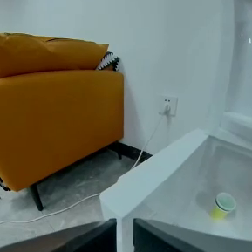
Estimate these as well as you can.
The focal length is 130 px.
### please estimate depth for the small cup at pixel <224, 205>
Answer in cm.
33.2

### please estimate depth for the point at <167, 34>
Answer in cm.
53.0

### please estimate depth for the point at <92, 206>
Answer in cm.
49.9

